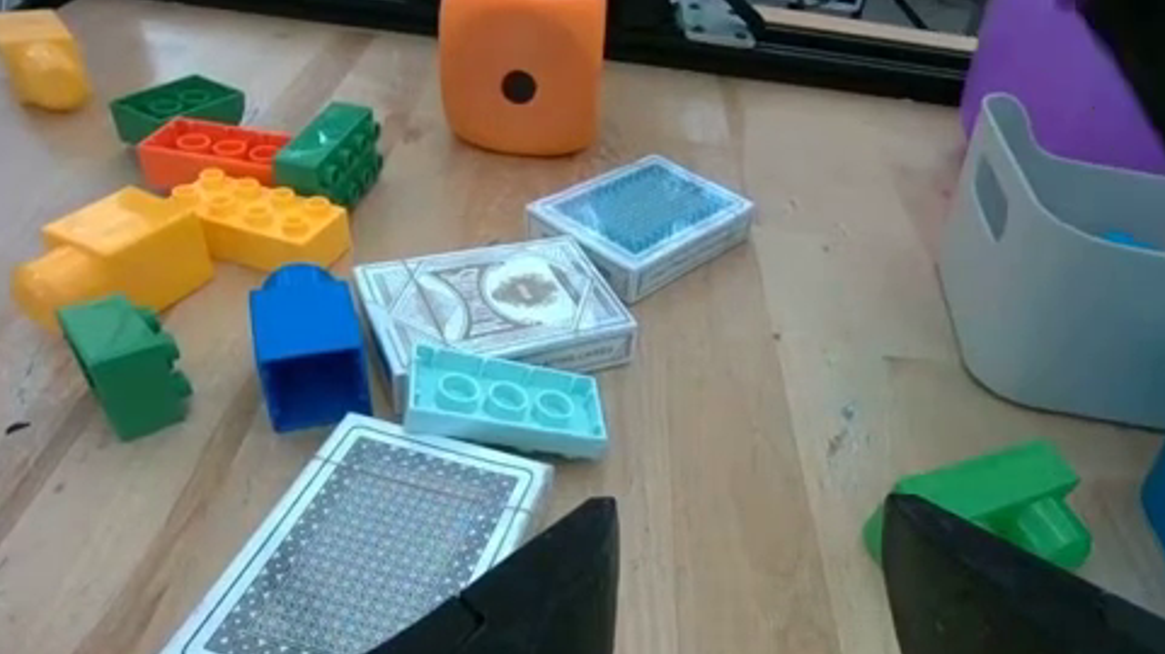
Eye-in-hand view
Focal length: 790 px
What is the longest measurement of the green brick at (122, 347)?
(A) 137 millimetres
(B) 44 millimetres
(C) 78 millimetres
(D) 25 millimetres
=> (B) 44 millimetres
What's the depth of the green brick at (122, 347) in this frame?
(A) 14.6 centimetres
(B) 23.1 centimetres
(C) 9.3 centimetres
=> (B) 23.1 centimetres
